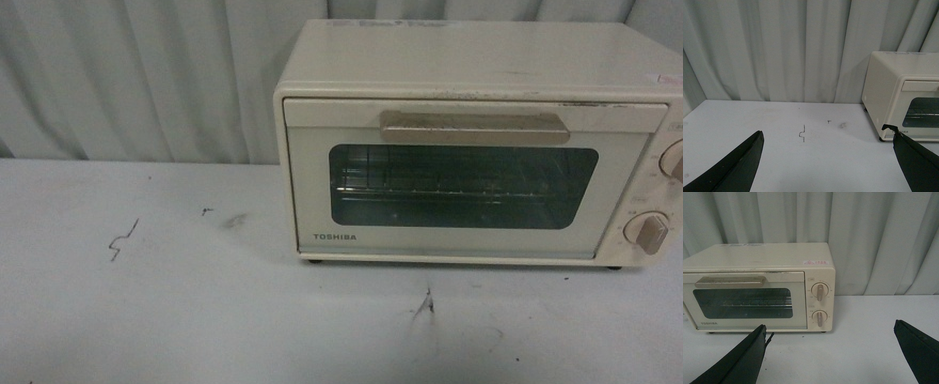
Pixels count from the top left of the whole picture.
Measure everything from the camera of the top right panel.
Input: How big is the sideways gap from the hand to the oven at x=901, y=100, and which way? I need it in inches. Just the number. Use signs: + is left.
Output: -7.4
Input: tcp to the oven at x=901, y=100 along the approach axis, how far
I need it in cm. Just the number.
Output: 21.8
